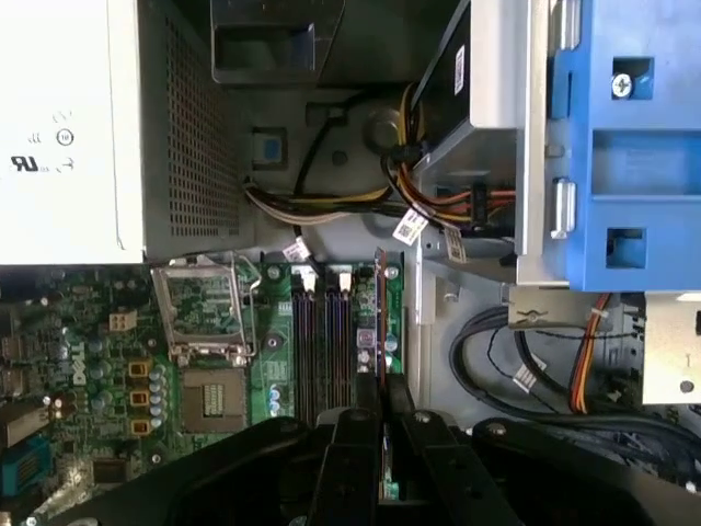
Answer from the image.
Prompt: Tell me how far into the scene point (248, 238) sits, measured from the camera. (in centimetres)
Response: 25.5

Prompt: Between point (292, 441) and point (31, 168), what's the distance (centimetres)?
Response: 10.4

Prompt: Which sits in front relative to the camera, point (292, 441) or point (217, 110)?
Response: point (292, 441)

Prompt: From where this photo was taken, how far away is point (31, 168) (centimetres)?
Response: 12.0

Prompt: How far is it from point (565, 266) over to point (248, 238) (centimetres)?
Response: 18.2

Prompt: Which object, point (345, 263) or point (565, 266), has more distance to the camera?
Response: point (345, 263)

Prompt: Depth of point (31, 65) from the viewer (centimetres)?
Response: 11.8

